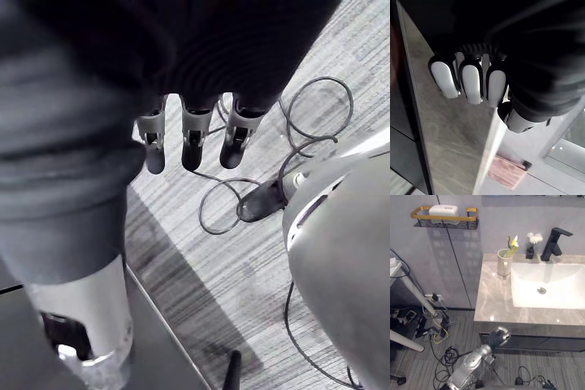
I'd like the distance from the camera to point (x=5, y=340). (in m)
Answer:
0.206 m or so.
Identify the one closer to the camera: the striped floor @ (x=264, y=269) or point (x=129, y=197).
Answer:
I'd say the striped floor @ (x=264, y=269).
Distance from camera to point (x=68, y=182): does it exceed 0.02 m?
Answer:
Yes.
